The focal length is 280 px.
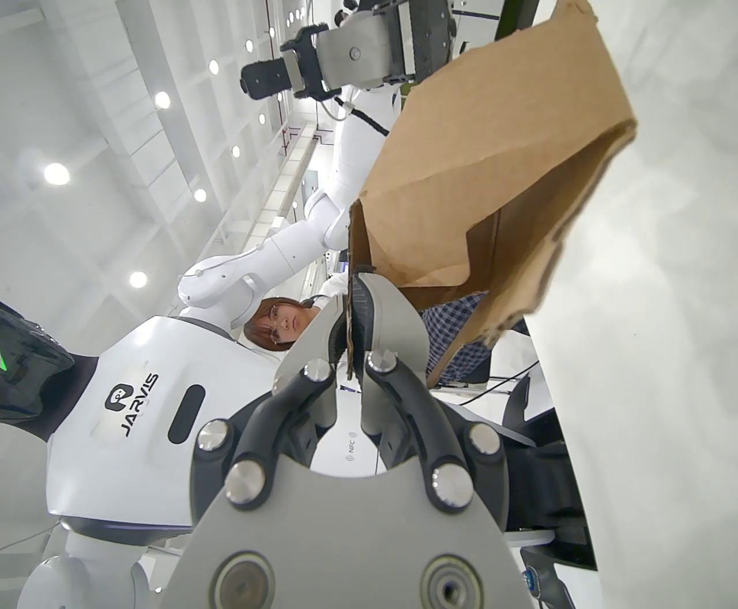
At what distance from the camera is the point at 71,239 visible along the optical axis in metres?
3.018

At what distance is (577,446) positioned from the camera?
0.916ft

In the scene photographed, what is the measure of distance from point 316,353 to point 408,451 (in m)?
0.043

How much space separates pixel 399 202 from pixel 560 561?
0.848 metres

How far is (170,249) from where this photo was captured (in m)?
4.248

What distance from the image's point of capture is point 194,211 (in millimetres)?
4568

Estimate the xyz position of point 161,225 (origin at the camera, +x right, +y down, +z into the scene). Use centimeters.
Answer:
(-308.5, -107.3, 402.4)

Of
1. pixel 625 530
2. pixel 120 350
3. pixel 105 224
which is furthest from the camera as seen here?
pixel 105 224

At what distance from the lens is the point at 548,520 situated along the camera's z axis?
571 millimetres

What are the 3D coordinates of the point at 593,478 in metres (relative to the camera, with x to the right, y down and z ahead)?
(0.228, 0.181, 0.252)

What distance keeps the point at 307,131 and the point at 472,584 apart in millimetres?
7767

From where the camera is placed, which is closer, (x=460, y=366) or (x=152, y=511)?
(x=152, y=511)

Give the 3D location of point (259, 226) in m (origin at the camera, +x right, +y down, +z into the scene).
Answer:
(-2.282, -1.488, 5.888)

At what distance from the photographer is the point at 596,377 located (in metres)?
0.262

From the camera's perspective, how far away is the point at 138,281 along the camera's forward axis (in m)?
3.783

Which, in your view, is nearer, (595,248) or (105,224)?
(595,248)

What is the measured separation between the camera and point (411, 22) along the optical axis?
16.6cm

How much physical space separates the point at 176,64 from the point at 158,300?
3.496 metres

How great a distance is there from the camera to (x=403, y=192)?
96 mm

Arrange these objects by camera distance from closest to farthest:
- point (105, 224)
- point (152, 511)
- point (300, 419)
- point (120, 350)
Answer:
point (300, 419)
point (152, 511)
point (120, 350)
point (105, 224)

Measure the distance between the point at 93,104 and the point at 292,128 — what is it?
4.256 meters

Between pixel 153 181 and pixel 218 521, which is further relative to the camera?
pixel 153 181

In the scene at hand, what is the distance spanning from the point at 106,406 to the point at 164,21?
5.498m
